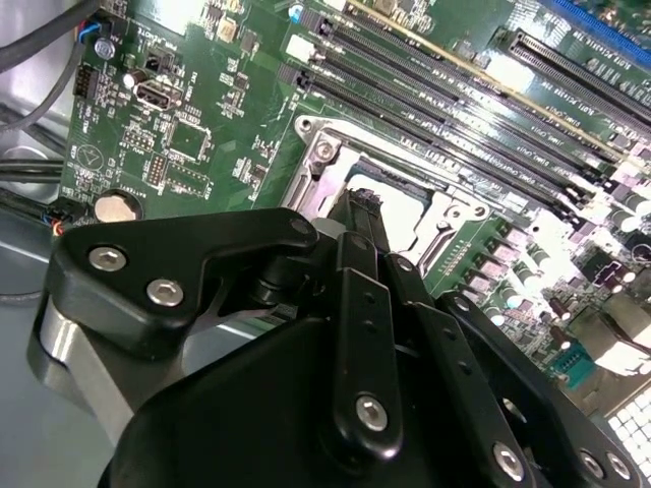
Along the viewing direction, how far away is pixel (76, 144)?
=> 0.185 meters
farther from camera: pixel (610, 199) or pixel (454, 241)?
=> pixel (454, 241)
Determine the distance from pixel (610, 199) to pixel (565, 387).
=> 0.129 meters
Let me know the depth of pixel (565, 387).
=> 0.242 meters
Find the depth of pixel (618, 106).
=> 0.162 meters
